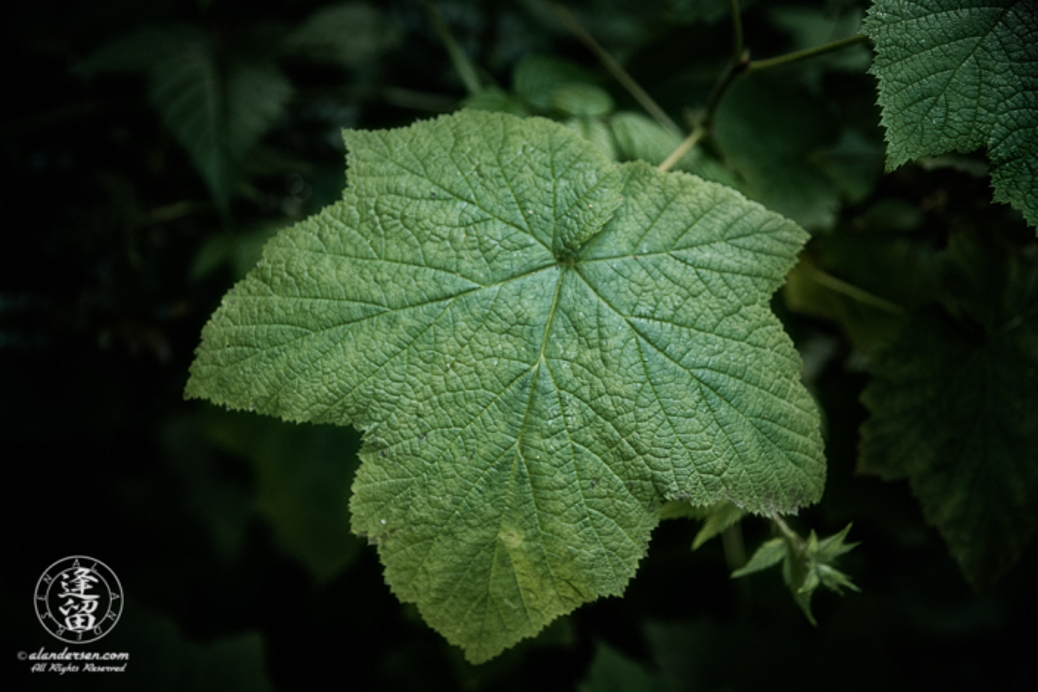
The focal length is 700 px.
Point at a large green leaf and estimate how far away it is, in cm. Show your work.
Location: (523, 362)
Endpoints: (223, 305), (814, 415)
Size in the image = √((814 − 223)² + (415 − 305)²) = 601 px
Actual size ≈ 17.0 cm
Depth = focal length × actual size ÷ size in the image = 700 × 17.0 ÷ 601 = 19.8 cm
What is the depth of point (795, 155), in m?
0.285
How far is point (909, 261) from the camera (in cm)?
29.0
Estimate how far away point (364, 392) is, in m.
0.196
